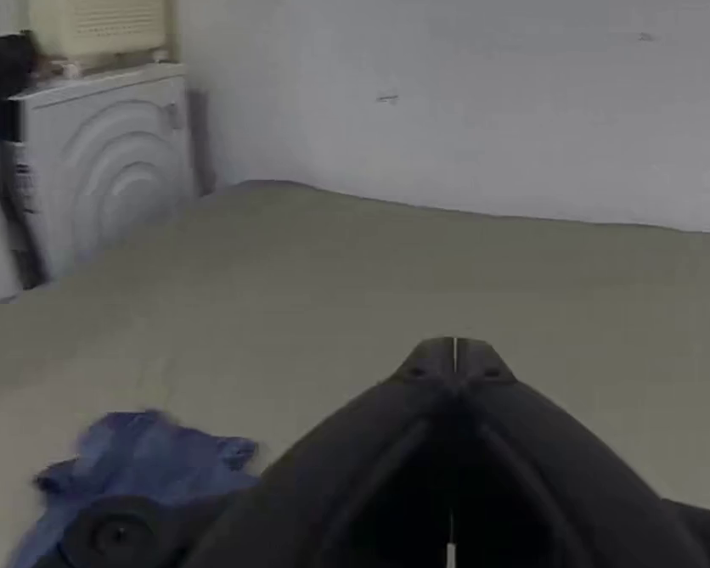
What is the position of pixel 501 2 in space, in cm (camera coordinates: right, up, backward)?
(33.9, 66.6, -97.4)

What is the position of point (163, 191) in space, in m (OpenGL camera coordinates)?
(-0.539, 0.227, -1.284)

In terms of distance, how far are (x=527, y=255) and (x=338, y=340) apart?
470mm

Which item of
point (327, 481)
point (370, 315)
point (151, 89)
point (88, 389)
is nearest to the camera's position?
point (327, 481)

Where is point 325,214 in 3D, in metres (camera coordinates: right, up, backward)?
(-0.079, 0.181, -1.278)

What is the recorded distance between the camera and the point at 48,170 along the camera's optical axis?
3.123 feet

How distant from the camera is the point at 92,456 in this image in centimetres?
55.9

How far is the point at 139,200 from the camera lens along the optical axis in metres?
1.213

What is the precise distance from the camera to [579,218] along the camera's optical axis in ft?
3.768

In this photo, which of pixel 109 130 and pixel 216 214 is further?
pixel 216 214

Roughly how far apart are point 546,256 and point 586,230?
0.199m

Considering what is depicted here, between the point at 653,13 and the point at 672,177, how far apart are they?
41.6 cm

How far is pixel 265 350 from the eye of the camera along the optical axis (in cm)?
76.9

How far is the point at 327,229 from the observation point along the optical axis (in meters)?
1.185

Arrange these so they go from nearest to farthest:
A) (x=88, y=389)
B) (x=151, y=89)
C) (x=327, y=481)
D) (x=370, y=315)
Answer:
(x=327, y=481), (x=88, y=389), (x=370, y=315), (x=151, y=89)

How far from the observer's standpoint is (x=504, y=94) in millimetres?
1082

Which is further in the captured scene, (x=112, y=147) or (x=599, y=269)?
(x=112, y=147)

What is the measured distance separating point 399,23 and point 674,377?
1.033 meters

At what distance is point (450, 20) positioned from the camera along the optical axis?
3.445 ft

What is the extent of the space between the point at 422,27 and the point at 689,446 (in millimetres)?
1085

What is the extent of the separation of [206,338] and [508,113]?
34.06 inches

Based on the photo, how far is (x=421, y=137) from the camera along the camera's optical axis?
1232 mm
